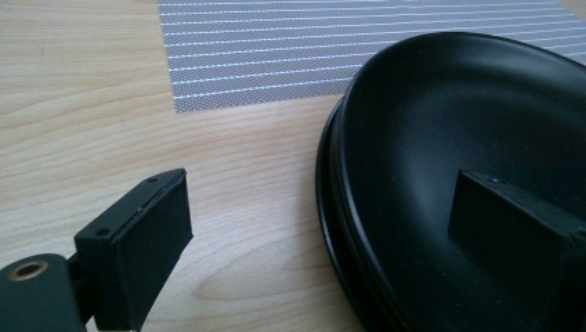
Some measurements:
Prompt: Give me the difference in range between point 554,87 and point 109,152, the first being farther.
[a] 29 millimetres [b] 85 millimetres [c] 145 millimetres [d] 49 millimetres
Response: [a] 29 millimetres

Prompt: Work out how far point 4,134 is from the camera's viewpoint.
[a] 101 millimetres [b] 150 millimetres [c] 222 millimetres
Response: [b] 150 millimetres

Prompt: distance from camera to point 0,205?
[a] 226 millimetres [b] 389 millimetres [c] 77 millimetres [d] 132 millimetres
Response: [d] 132 millimetres

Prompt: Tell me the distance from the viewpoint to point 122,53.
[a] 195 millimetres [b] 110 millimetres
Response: [a] 195 millimetres

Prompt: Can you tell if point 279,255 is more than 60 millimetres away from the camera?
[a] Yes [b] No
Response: [a] Yes

